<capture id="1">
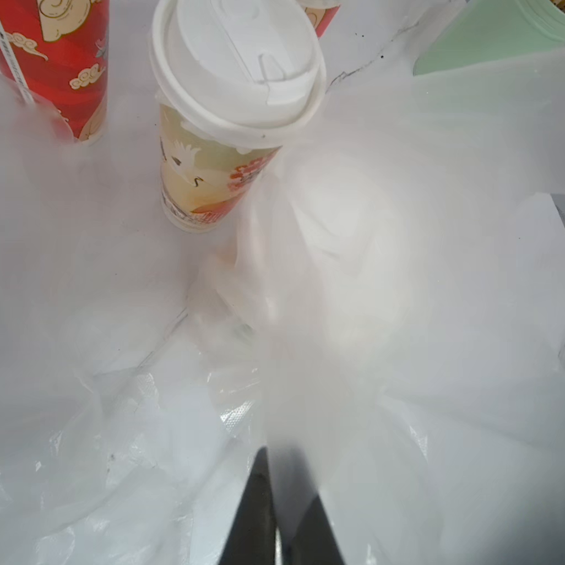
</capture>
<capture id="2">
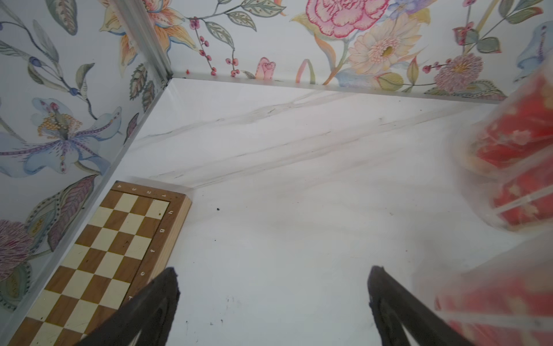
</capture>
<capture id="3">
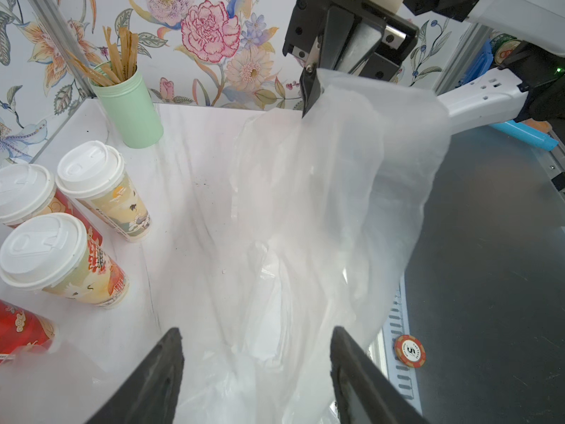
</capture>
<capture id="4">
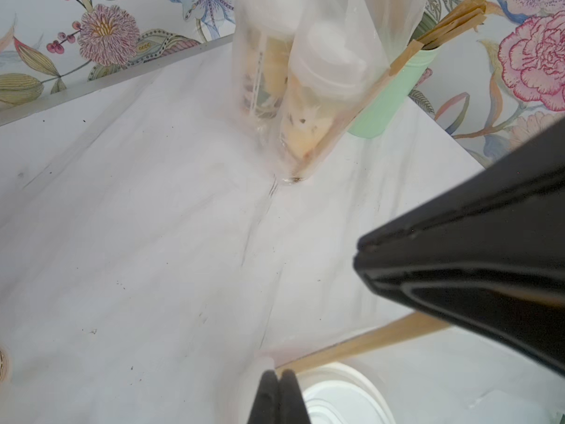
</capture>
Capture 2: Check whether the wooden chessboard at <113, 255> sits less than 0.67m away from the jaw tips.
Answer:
yep
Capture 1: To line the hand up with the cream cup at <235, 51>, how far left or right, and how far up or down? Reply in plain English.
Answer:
Move 0.021m to the left and 0.091m up to align with the cream cup at <235, 51>.
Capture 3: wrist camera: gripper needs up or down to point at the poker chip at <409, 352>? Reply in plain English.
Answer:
I'd say down.
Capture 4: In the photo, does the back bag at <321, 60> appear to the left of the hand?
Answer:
nope
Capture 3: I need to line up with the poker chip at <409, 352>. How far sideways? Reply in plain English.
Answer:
That's 0.231m to the right.
